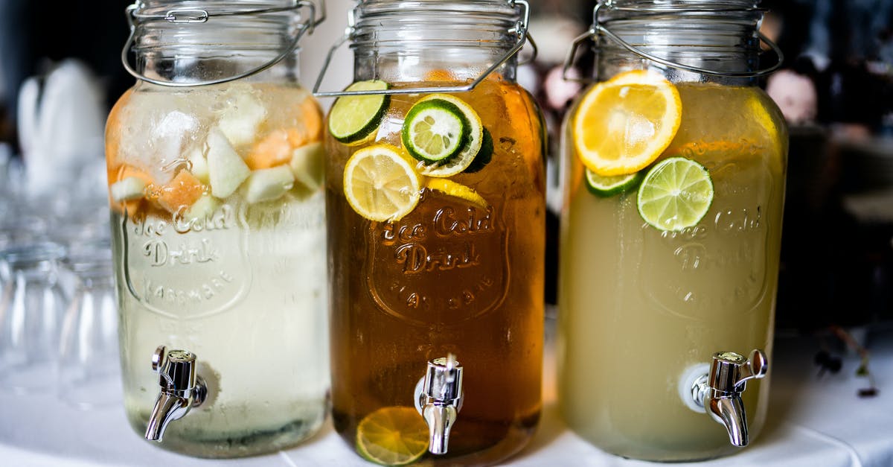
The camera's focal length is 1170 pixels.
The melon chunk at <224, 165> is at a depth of 79.6 cm.
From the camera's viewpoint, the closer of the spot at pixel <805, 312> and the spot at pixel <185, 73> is the spot at pixel <185, 73>.
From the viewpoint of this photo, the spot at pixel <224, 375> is 82.7 cm away.
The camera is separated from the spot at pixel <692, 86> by 80.8 cm.
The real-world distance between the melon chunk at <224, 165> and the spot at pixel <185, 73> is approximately 7.8 cm.
